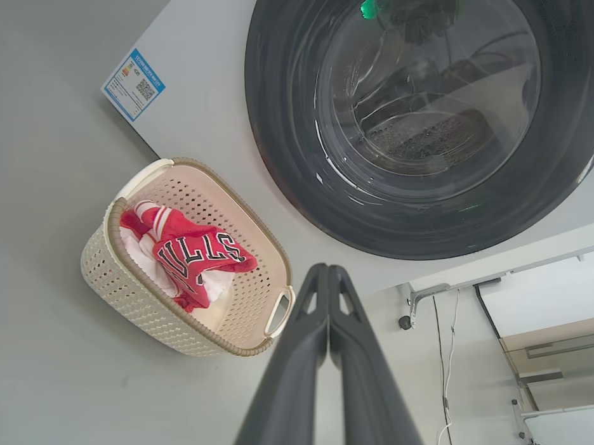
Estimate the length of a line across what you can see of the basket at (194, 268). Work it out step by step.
Actual size ≈ 23.0 cm
Endpoints: (144, 329), (246, 206)
Apparent size = √((246 - 144)² + (329 - 206)²) = 160 px
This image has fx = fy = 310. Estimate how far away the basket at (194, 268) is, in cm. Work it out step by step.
Depth = focal length × actual size / apparent size = 310 × 23.0 / 160 = 44.6 cm
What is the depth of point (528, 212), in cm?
41.6
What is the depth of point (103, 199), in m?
0.469
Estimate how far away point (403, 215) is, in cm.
47.4
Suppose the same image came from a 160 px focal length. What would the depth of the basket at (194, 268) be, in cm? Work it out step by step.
Depth = focal length × actual size / apparent size = 160 × 23.0 / 160 = 23.0 cm
